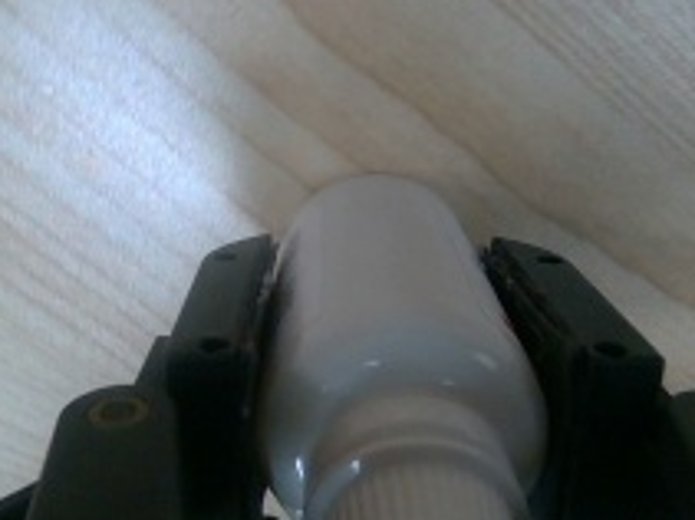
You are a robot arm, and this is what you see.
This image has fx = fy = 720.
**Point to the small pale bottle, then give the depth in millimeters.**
column 400, row 366, 72 millimeters

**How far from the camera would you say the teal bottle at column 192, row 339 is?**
The camera can't see the teal bottle from here.

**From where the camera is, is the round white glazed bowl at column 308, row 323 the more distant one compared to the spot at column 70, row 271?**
There isn't a round white glazed bowl in this view.

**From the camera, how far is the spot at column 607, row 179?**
116 millimeters

